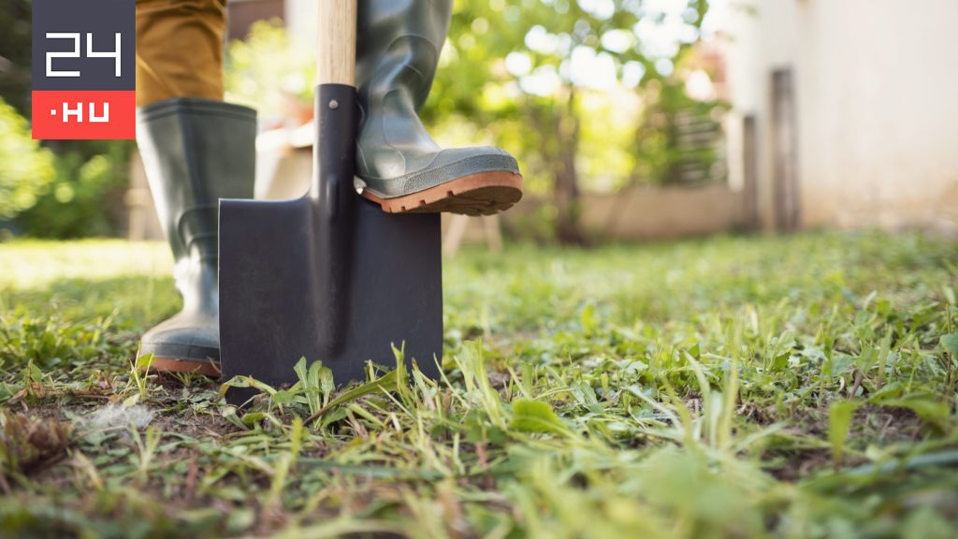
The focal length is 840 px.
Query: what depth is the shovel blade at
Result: 92.2 cm.
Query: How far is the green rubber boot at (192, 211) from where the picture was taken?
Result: 104.7 cm.
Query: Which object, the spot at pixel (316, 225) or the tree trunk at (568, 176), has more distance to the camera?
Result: The tree trunk at (568, 176).
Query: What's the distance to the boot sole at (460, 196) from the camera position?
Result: 87.2 cm.
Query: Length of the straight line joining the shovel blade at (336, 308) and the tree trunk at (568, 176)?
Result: 288.2 cm.
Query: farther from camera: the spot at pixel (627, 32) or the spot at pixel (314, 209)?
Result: The spot at pixel (627, 32).
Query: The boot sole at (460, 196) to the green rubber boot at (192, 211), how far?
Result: 38.0 cm.
